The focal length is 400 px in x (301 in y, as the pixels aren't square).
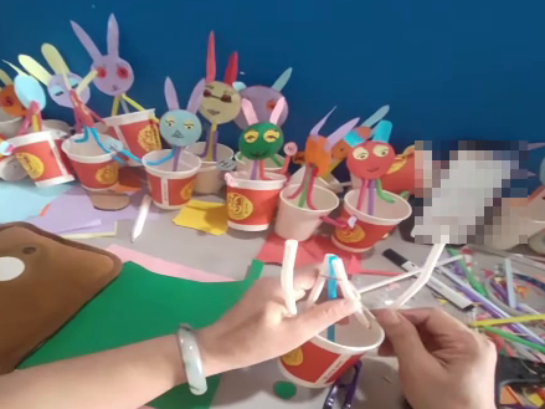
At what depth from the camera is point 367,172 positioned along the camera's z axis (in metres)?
0.50

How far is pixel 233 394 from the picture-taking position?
12.41 inches

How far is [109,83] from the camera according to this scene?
0.52 meters

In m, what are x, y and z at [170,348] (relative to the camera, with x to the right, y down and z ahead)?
(-0.073, 0.138, 0.259)

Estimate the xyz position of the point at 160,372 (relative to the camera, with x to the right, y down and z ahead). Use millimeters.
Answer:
(-77, 154, 244)

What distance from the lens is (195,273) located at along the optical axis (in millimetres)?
438

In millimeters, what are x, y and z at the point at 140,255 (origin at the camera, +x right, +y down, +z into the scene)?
(-158, 78, 450)

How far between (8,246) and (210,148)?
0.997 feet

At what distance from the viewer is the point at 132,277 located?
0.41 meters

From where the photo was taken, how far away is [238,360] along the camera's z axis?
256 mm

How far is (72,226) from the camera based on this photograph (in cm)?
47.3

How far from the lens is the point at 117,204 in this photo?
0.53 metres

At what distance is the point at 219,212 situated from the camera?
0.56 metres

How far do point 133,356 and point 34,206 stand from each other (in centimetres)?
36.6
